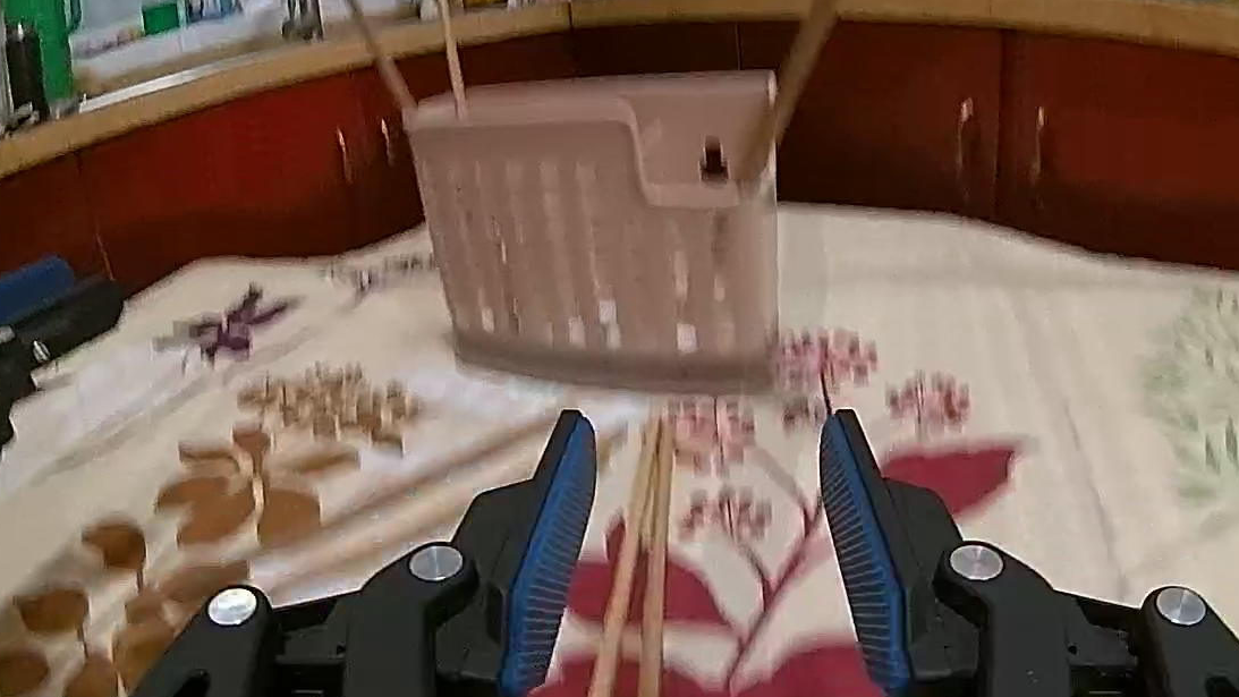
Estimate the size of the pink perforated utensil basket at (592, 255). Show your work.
Physical size ~ 15.9 cm
Edge pixels: (588, 79), (598, 382)
Size in the image = sqrt((598 - 588)**2 + (382 - 79)**2) = 303 px
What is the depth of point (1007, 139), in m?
0.652
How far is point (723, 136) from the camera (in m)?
0.345
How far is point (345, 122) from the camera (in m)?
0.854
